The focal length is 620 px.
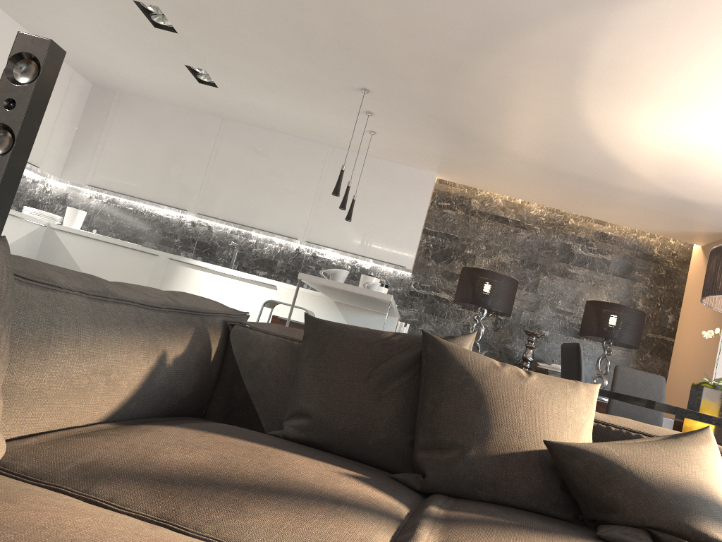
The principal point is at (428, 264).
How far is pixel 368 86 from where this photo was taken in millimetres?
4616

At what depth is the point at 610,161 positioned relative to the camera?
192 inches

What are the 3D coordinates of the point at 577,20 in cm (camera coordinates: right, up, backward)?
(75, 123, -311)

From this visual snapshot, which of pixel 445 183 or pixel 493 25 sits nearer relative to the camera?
pixel 493 25

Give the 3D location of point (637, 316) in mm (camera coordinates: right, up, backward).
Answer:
(2015, -501, -6015)

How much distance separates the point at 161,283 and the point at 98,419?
16.1 ft

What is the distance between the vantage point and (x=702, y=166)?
14.7ft

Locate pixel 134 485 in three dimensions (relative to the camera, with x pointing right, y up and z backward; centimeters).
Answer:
(-46, -34, -97)

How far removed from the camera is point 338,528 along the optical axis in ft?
3.20

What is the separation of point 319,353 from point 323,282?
2388 mm

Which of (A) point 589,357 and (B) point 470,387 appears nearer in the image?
(B) point 470,387

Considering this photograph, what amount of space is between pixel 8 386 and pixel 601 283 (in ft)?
20.2

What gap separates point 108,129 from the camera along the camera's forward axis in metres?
6.34

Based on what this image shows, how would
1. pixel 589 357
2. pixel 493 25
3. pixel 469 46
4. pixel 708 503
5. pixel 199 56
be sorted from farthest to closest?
pixel 589 357, pixel 199 56, pixel 469 46, pixel 493 25, pixel 708 503

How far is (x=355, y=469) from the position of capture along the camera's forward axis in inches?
50.9

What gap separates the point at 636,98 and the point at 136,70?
438cm

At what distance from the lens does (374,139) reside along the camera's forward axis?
581cm

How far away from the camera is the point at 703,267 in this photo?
635 cm

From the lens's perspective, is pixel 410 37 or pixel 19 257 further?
pixel 410 37

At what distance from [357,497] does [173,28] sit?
4.42 metres

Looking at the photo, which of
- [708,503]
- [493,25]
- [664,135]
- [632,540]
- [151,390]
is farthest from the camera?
[664,135]

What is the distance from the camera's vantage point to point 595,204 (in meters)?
6.04

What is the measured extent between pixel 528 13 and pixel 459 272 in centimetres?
371
